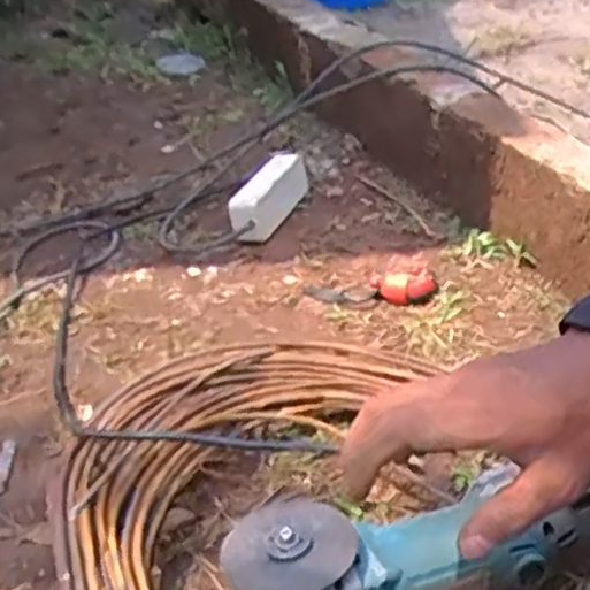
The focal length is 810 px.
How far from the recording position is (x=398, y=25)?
1.698 m

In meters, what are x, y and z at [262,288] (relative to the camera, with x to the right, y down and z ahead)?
(-0.036, -0.008, 0.917)

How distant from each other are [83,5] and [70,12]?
0.036 meters

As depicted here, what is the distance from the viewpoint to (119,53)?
5.756ft

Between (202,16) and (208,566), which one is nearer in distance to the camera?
(208,566)

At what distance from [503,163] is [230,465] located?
45.5 cm

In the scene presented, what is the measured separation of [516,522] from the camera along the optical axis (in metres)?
0.383

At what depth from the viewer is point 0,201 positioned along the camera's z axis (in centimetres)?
114.9

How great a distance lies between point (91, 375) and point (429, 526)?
397 millimetres

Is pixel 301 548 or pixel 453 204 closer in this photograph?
pixel 301 548

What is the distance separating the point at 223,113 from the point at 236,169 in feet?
0.939

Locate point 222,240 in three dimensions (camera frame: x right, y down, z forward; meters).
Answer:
(-0.089, -0.067, 1.006)

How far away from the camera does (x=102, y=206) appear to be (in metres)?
1.110

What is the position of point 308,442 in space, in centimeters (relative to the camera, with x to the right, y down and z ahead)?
(1.2, 12.2, 67.4)

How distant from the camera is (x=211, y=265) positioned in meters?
0.976

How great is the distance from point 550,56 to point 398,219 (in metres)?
0.661

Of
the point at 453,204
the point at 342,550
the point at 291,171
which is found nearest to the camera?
the point at 342,550

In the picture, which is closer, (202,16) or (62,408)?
(62,408)

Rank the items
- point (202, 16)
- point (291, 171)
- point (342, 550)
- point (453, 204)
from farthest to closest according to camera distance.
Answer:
1. point (202, 16)
2. point (291, 171)
3. point (453, 204)
4. point (342, 550)

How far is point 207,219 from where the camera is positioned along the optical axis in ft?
3.472

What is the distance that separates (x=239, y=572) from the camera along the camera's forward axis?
49.0 centimetres

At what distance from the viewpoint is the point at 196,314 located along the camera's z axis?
0.877 metres

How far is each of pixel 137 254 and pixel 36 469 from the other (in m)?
0.367
